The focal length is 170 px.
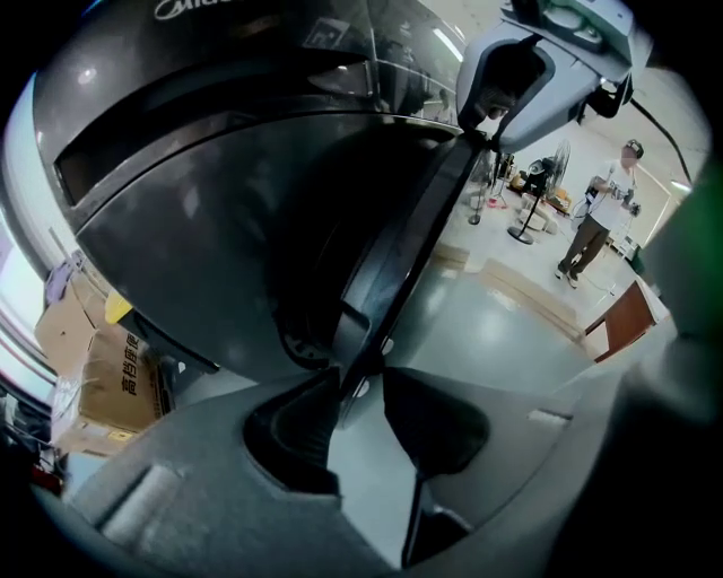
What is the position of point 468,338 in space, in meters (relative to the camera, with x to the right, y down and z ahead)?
(0.511, 0.249, 0.716)

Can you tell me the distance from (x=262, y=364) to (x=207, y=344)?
3.11 inches

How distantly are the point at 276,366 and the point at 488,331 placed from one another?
37.06 inches

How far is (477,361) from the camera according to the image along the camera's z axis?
0.632 m

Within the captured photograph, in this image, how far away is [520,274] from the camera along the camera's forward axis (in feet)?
3.150

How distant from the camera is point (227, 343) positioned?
13.8cm

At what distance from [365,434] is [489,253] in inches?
51.18

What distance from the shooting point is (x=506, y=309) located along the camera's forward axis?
0.829 metres

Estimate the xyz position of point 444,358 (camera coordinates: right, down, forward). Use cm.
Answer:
(36.4, 31.6, 66.6)

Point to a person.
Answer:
[594, 213]

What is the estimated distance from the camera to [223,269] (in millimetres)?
105

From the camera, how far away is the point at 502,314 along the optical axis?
0.807m

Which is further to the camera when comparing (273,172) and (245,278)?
(245,278)

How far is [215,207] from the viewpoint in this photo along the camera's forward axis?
82 millimetres

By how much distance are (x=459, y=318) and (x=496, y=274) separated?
0.556 m

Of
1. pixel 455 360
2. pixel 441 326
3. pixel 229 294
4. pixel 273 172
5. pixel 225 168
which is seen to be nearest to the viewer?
pixel 225 168

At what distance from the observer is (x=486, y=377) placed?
1.880 ft

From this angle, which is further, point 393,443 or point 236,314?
point 393,443

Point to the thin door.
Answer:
[417, 226]
